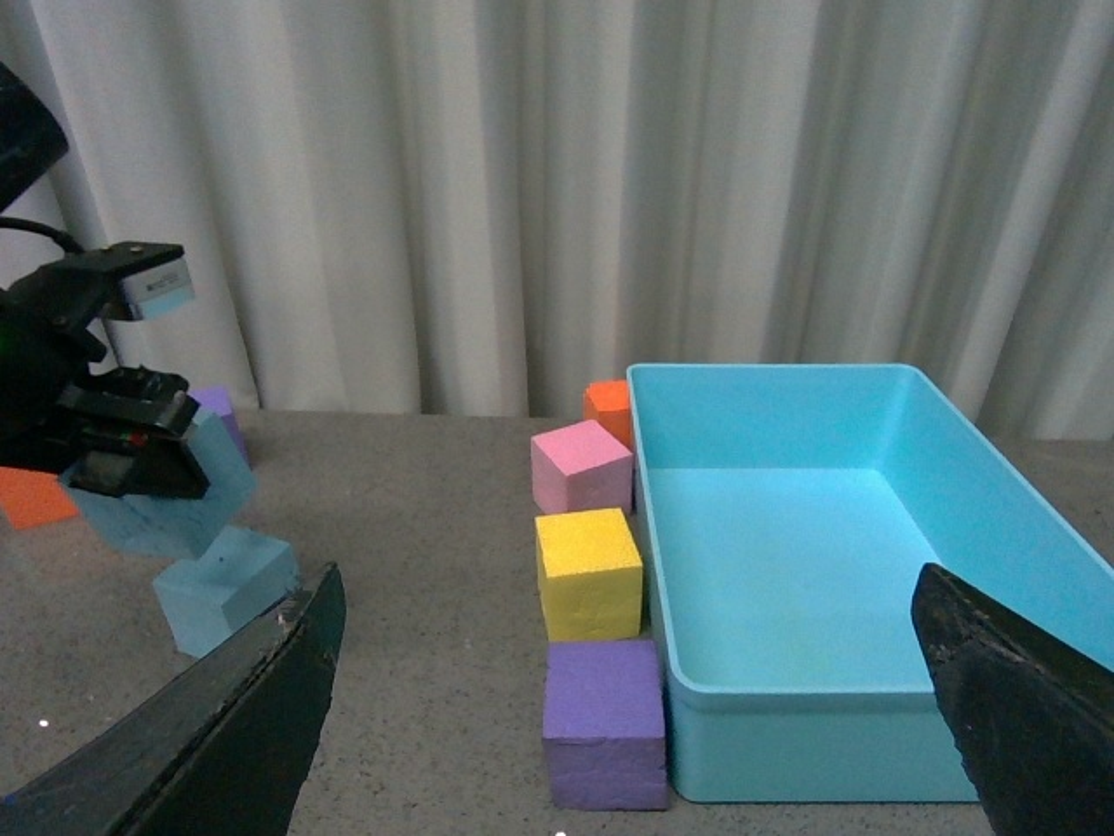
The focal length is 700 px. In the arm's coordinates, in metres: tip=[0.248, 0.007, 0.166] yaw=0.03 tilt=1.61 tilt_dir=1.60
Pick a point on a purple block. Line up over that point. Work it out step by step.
Purple block: at (604, 718)
Going straight down, the gripper lands: below the picture
Error right in the picture ≈ 0.009 m
Error up in the picture ≈ 0.153 m
Picture right, in the arm's axes = (cos(yaw), sin(yaw)) = (cos(0.03), sin(0.03)) = (1.000, 0.030)
Picture up, in the arm's axes = (-sin(yaw), cos(yaw)) = (-0.030, 1.000)
Move = error right × picture right + error up × picture up = 0.009 × (1.000, 0.030) + 0.153 × (-0.030, 1.000) = (0.004, 0.153) m
New position = tip + move = (0.248, 0.007) + (0.004, 0.153) = (0.252, 0.160) m
Length of the move = √(0.004² + 0.153²) = 0.153 m
Lined up already (within 0.02 m)? 0.153 ≥ 0.02, so no
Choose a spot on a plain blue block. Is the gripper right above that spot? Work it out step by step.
Plain blue block: at (211, 596)
Going straight down, the gripper lands: below the picture
Error right in the picture ≈ -0.216 m
Error up in the picture ≈ 0.231 m
Picture right, in the arm's axes = (cos(yaw), sin(yaw)) = (cos(0.03), sin(0.03)) = (1.000, 0.030)
Picture up, in the arm's axes = (-sin(yaw), cos(yaw)) = (-0.030, 1.000)
Move = error right × picture right + error up × picture up = -0.216 × (1.000, 0.030) + 0.231 × (-0.030, 1.000) = (-0.223, 0.225) m
New position = tip + move = (0.248, 0.007) + (-0.223, 0.225) = (0.025, 0.232) m
Length of the move = √((-0.223)² + 0.225²) = 0.317 m
Lined up (within 0.02 m)? 0.317 ≥ 0.02, so no
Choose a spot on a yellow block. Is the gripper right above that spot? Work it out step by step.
Yellow block: at (589, 565)
Going straight down, the gripper lands: below the picture
Error right in the picture ≈ 0.006 m
Error up in the picture ≈ 0.259 m
Picture right, in the arm's axes = (cos(yaw), sin(yaw)) = (cos(0.03), sin(0.03)) = (1.000, 0.030)
Picture up, in the arm's axes = (-sin(yaw), cos(yaw)) = (-0.030, 1.000)
Move = error right × picture right + error up × picture up = 0.006 × (1.000, 0.030) + 0.259 × (-0.030, 1.000) = (-0.002, 0.259) m
New position = tip + move = (0.248, 0.007) + (-0.002, 0.259) = (0.246, 0.266) m
Length of the move = √((-0.002)² + 0.259²) = 0.259 m
Lined up (within 0.02 m)? 0.259 ≥ 0.02, so no
